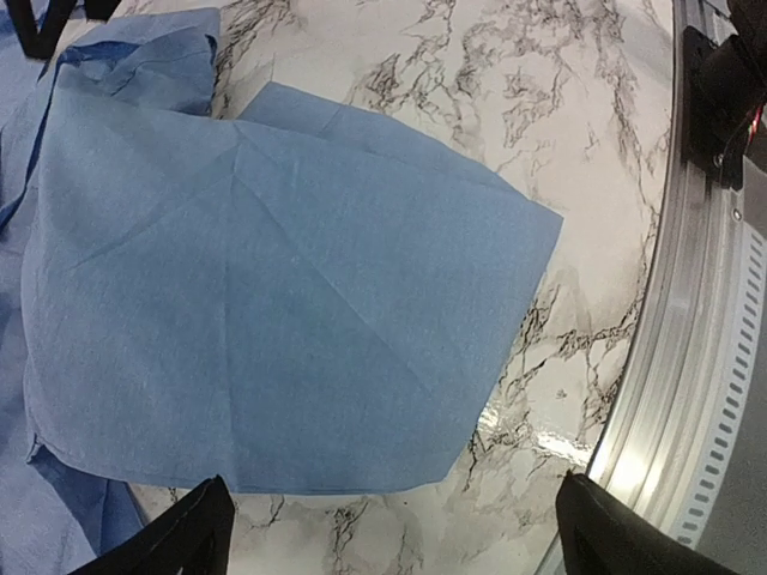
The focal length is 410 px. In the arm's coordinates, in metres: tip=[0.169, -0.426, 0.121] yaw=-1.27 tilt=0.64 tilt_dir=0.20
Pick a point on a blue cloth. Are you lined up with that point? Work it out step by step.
Blue cloth: at (73, 509)
Going straight down, the gripper lands at: (380, 442)
Error right in the image ≈ -0.150 m
Error up in the image ≈ -0.038 m
Image right, in the arm's axes = (cos(yaw), sin(yaw)) = (cos(-1.27), sin(-1.27)) = (0.296, -0.955)
Image up, in the arm's axes = (-sin(yaw), cos(yaw)) = (0.955, 0.296)
Move = error right × image right + error up × image up = -0.150 × (0.296, -0.955) + (-0.038) × (0.955, 0.296) = (-0.081, 0.132) m
Target = tip + move = (0.169, -0.426) + (-0.081, 0.132) = (0.088, -0.294) m
Distance to move = √((-0.081)² + 0.132²) = 0.155 m
Lined up (within 0.02 m)? 0.155 ≥ 0.02, so no
